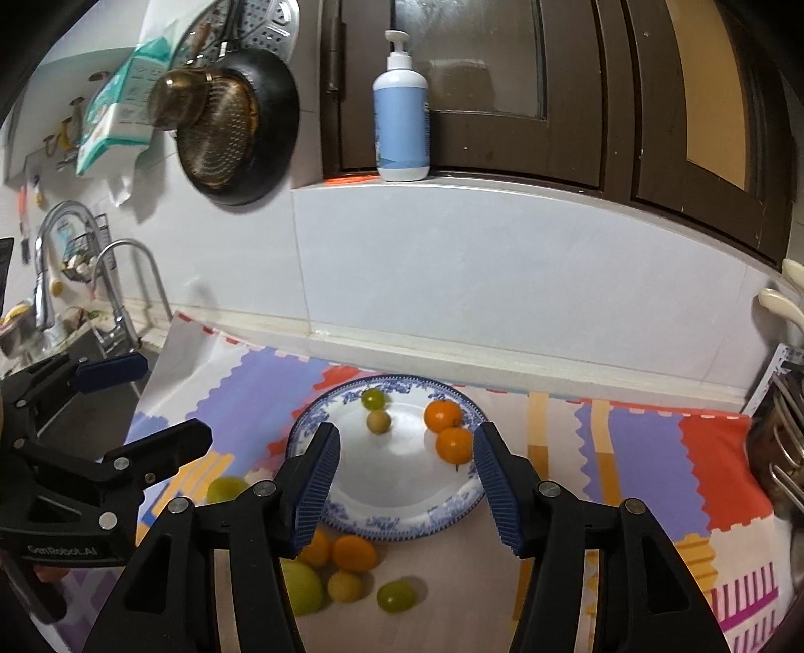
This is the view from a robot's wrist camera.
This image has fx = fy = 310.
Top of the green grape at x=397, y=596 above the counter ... 25 millimetres
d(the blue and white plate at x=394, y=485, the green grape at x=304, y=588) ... 136 millimetres
